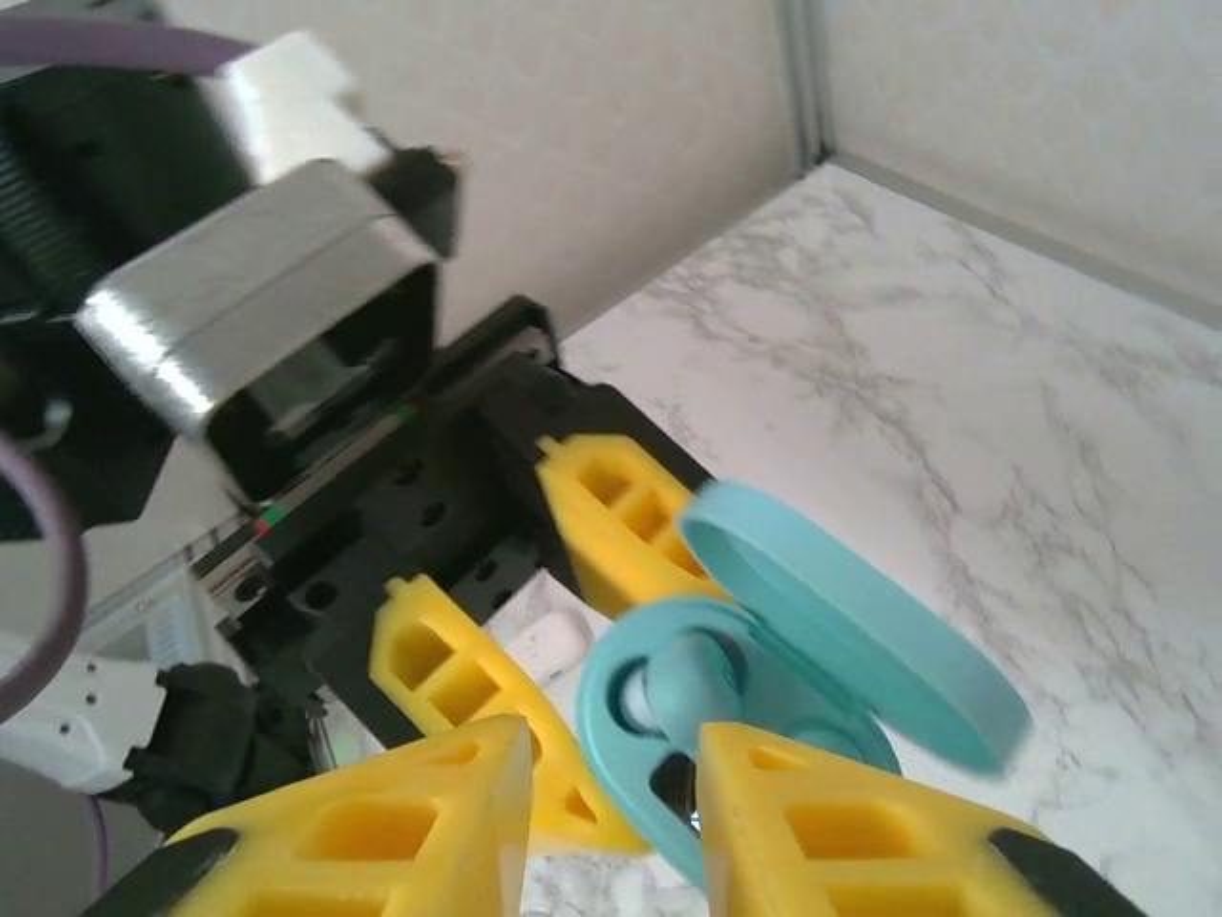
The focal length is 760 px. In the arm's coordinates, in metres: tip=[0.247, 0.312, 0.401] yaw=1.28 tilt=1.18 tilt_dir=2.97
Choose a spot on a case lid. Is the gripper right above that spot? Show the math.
Case lid: pixel (850, 621)
Going straight down, the gripper lands at: (680, 831)
Error right in the image ≈ 0.032 m
Error up in the image ≈ 0.016 m
Image right, in the arm's axes = (cos(yaw), sin(yaw)) = (cos(1.28), sin(1.28)) = (0.287, 0.958)
Image up, in the arm's axes = (-sin(yaw), cos(yaw)) = (-0.958, 0.287)
Move = error right × image right + error up × image up = 0.032 × (0.287, 0.958) + 0.016 × (-0.958, 0.287) = (-0.006, 0.035) m
Goal = tip + move = (0.247, 0.312) + (-0.006, 0.035) = (0.241, 0.347) m
Distance to move = √((-0.006)² + 0.035²) = 0.036 m
Lined up (within 0.02 m)? 0.036 ≥ 0.02, so no
